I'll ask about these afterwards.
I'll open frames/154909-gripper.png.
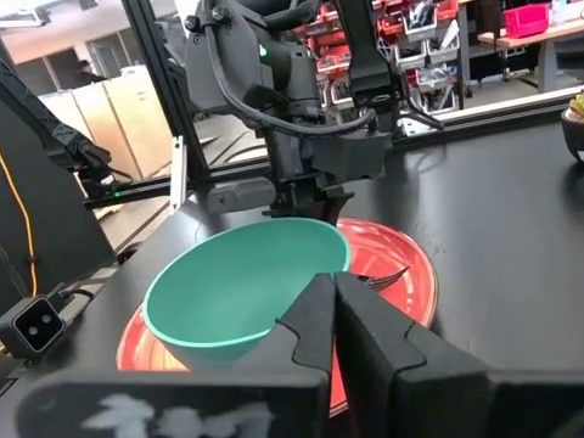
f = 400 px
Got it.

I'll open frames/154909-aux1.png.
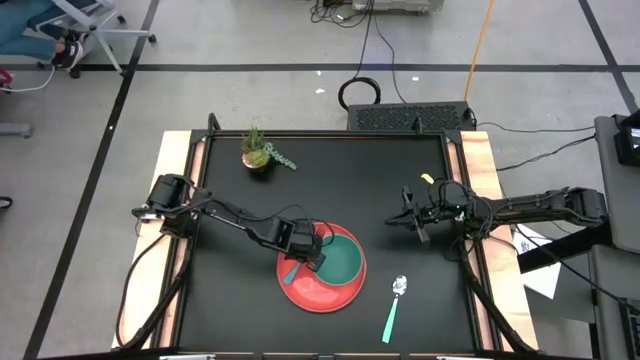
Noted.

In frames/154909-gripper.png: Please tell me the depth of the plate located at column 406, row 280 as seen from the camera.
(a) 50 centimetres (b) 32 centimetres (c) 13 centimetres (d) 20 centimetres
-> (b) 32 centimetres
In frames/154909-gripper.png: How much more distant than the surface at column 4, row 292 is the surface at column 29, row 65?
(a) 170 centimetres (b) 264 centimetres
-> (a) 170 centimetres
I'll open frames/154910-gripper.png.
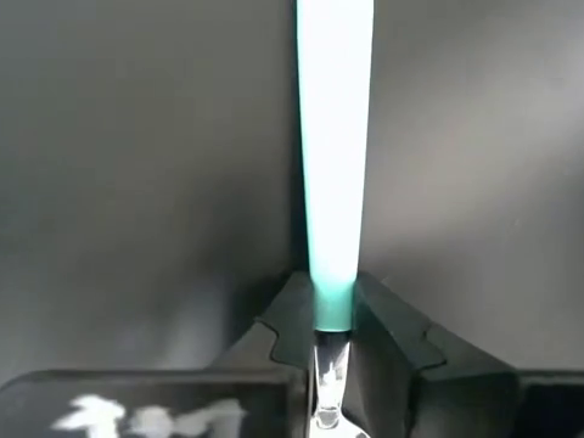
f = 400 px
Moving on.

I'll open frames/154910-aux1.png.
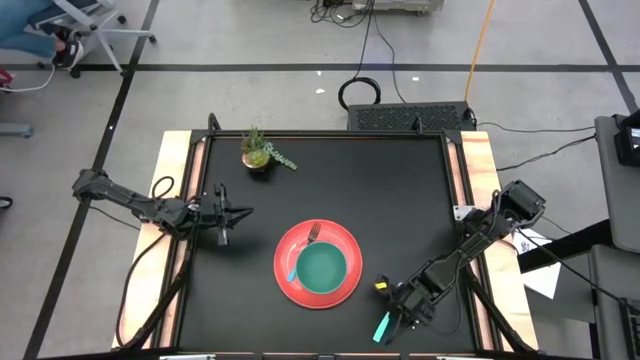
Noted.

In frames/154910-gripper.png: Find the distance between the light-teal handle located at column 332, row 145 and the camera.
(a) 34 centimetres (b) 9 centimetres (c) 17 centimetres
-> (b) 9 centimetres
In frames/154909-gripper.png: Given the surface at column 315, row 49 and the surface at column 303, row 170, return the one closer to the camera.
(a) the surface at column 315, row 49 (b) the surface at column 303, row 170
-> (b) the surface at column 303, row 170
